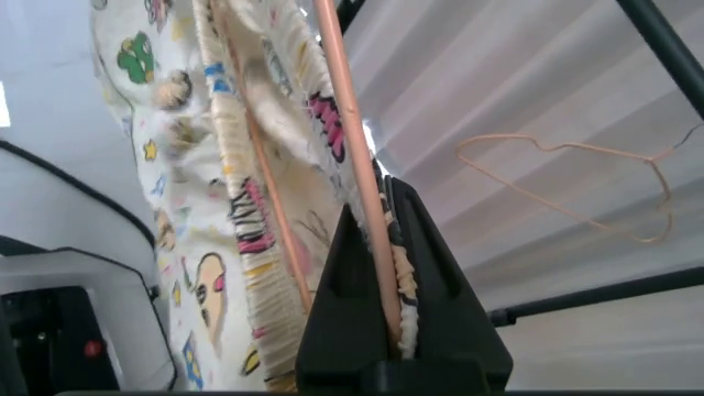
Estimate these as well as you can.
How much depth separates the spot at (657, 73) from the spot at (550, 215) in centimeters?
24.9 cm.
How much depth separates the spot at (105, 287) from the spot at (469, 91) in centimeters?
40.1 cm.
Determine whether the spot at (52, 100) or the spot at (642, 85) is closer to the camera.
The spot at (642, 85).
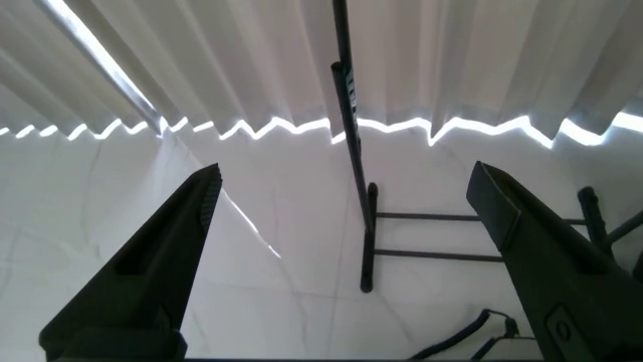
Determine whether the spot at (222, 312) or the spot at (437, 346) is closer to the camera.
The spot at (437, 346).
